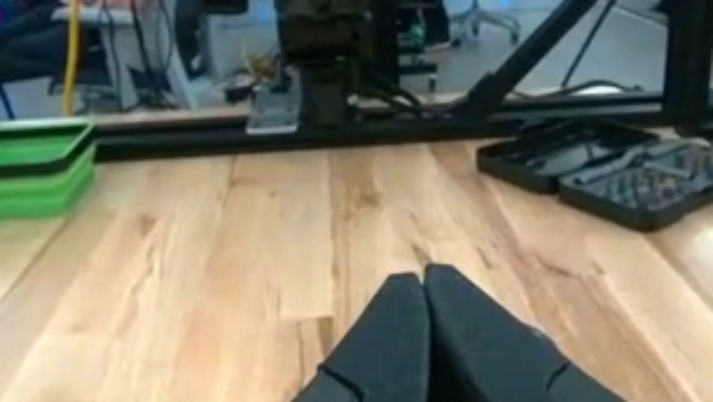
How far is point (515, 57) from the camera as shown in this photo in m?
0.759

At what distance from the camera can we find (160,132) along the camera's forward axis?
0.799 m

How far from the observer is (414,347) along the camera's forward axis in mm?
78

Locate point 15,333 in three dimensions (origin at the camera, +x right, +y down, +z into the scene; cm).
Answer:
(-21.7, 8.4, 48.4)

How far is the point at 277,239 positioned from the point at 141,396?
189mm

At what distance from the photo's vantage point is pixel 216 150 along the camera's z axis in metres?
0.765

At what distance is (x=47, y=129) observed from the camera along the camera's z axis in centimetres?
73.7

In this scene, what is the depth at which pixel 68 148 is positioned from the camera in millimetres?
661

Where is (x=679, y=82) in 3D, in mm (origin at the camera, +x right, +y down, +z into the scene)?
(334, -122, 776)

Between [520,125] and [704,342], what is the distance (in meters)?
0.376

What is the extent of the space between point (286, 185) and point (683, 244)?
1.084 ft

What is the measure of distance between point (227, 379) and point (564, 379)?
0.380m

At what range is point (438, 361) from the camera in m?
0.082

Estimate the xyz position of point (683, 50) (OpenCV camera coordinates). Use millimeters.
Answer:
(333, -154, 762)

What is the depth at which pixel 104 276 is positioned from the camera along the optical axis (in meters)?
0.542

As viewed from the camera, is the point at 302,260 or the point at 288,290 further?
the point at 302,260

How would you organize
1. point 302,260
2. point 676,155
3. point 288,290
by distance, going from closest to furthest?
point 288,290, point 302,260, point 676,155

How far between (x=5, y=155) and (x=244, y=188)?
0.238 m

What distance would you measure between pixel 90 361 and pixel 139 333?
3.6cm

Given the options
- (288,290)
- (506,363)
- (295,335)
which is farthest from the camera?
(288,290)

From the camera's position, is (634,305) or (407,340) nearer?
(407,340)

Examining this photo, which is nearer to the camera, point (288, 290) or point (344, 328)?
point (344, 328)

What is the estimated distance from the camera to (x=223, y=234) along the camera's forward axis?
0.595 m
